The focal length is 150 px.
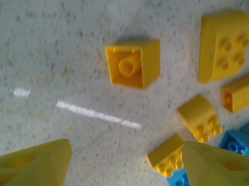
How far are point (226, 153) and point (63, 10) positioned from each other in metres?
0.129

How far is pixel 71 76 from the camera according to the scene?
4.90 inches

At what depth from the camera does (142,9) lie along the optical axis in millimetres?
114

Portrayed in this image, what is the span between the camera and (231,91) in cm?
15.7

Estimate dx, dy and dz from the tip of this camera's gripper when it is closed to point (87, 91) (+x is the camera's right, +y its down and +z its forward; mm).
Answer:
(-34, -35, 41)

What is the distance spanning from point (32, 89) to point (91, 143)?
79 mm

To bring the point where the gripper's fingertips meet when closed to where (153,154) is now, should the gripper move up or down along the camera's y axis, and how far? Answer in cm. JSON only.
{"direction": "down", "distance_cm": 4.2}

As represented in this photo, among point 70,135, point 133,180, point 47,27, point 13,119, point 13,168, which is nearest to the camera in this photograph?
point 13,168

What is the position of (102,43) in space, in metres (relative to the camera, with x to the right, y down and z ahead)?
(-0.017, -0.039, 0.119)

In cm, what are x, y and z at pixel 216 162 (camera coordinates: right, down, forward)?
(3.9, 3.0, 6.4)

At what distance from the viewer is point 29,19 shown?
0.101 metres

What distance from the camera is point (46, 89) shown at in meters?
0.125

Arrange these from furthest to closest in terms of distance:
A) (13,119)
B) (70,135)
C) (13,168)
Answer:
(70,135) > (13,119) > (13,168)

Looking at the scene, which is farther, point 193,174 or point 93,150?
point 93,150

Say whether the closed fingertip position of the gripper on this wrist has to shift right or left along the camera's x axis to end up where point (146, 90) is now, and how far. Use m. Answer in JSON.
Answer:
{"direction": "right", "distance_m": 0.020}

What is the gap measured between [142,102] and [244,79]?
11.7 centimetres

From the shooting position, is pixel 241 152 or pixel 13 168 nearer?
pixel 13 168

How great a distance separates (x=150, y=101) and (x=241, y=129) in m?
0.152

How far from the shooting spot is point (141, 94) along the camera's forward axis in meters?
0.148

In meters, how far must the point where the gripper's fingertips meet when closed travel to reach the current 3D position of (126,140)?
0.081

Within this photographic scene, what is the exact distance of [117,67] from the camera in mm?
119

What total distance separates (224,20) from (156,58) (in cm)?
6.5

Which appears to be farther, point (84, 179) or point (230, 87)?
point (84, 179)

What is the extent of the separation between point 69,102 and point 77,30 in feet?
0.202

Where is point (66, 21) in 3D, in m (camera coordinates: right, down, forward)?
(-0.041, -0.050, 0.107)

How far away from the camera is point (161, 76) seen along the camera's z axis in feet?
0.473

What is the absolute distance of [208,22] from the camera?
0.123 meters
